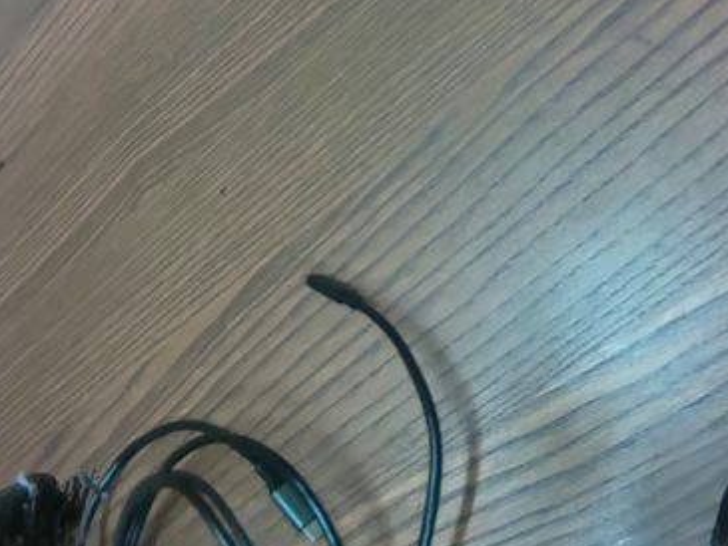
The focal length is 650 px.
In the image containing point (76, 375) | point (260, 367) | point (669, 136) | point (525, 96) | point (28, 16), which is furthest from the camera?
point (28, 16)

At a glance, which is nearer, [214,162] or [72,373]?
[214,162]

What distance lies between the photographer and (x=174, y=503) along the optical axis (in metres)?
0.321

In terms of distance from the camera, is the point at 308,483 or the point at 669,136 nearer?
the point at 669,136

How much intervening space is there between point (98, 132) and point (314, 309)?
0.610ft

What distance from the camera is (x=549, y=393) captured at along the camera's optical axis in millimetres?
243

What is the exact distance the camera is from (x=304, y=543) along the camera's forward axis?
0.284 meters

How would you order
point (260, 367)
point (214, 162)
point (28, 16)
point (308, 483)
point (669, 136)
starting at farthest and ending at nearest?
point (28, 16), point (214, 162), point (260, 367), point (308, 483), point (669, 136)

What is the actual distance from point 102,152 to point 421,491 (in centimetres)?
26.3

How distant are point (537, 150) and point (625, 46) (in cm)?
5.2

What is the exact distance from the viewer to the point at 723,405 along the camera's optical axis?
0.215 metres

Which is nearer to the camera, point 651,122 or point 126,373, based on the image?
point 651,122

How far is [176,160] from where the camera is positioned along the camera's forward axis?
352 mm

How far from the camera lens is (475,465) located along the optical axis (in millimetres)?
253

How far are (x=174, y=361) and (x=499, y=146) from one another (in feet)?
0.631

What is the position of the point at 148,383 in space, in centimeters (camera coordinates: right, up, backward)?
(-11.0, -5.7, -34.0)

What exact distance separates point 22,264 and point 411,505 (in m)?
0.282

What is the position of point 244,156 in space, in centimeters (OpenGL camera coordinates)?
(-6.0, 5.9, -33.0)

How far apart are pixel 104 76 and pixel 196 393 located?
200 mm

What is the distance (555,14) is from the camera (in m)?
0.263

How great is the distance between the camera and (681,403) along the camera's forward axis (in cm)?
22.1

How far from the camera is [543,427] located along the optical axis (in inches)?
9.54

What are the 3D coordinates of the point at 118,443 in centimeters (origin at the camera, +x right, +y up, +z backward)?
(-12.7, -8.9, -34.4)
